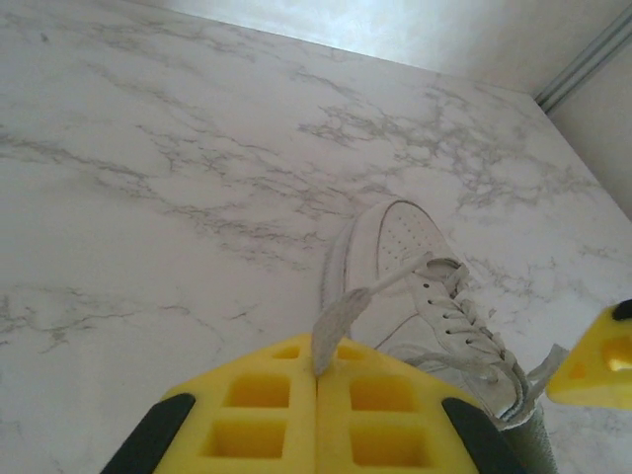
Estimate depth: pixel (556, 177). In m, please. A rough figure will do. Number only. 0.59
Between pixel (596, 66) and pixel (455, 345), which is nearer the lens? pixel (455, 345)
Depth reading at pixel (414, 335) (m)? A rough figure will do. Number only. 0.23
